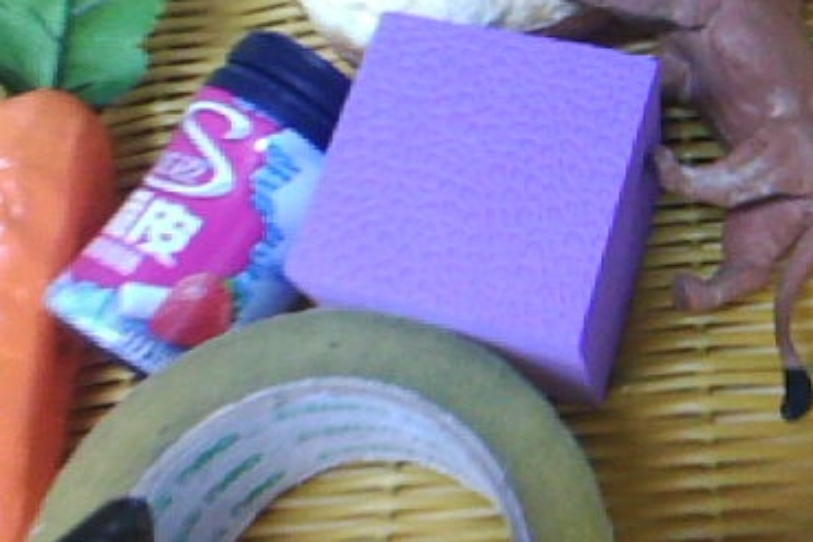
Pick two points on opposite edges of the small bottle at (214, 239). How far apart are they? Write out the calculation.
True size: about 7.8 cm
Edge pixels: (122, 360), (342, 73)
Size in the image = sqrt((342 - 122)^2 + (360 - 73)^2) = 362 px
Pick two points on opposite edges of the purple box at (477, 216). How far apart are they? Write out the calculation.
True size: about 6.1 cm
Edge pixels: (446, 326), (529, 36)
Size in the image = sqrt((529 - 446)^2 + (326 - 36)^2) = 302 px
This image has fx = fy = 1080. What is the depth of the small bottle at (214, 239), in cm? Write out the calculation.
Depth = focal length * true size / size in the image = 1080 * 7.8 / 362 = 23.3 cm
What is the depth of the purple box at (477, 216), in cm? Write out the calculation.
Depth = focal length * true size / size in the image = 1080 * 6.1 / 302 = 21.8 cm
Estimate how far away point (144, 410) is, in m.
0.21
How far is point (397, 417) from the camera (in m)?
0.21
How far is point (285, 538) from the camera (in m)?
0.25
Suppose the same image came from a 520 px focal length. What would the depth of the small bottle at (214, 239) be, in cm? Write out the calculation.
Depth = focal length * true size / size in the image = 520 * 7.8 / 362 = 11.2 cm
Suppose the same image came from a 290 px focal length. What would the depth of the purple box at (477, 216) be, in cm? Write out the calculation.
Depth = focal length * true size / size in the image = 290 * 6.1 / 302 = 5.9 cm
